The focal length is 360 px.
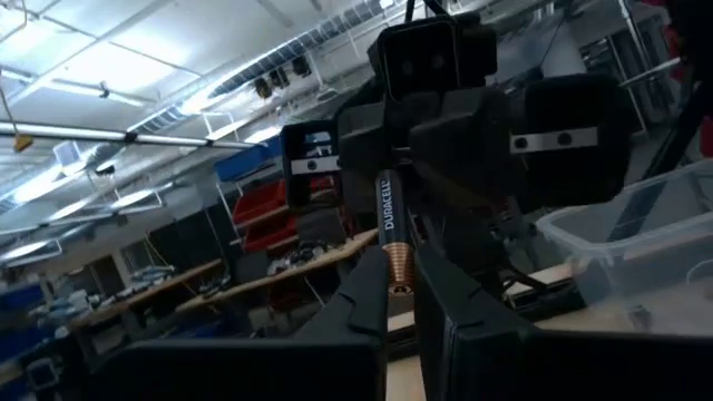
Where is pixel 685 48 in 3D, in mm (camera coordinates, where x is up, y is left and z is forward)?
(192, -404, 441)

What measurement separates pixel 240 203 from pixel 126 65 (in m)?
1.652

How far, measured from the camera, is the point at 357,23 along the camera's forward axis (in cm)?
363.4

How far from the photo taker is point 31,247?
415.4cm

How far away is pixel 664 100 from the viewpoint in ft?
11.718

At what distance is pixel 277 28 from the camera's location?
11.931ft

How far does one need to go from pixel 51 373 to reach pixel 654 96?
19.630ft

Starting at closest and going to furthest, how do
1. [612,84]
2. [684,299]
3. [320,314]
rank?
[320,314], [612,84], [684,299]

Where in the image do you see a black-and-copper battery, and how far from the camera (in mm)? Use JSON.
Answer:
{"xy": [391, 227], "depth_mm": 117}

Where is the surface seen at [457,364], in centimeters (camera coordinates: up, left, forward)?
(-3.0, -1.9, 6.8)

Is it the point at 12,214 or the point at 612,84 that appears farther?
the point at 12,214

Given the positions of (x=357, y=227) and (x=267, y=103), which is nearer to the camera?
(x=357, y=227)

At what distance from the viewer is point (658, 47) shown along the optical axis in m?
3.477

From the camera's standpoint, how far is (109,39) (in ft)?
9.439

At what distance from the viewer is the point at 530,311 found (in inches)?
20.47

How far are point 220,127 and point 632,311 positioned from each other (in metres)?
4.695

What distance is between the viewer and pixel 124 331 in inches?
112.97

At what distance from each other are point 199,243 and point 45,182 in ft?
6.497
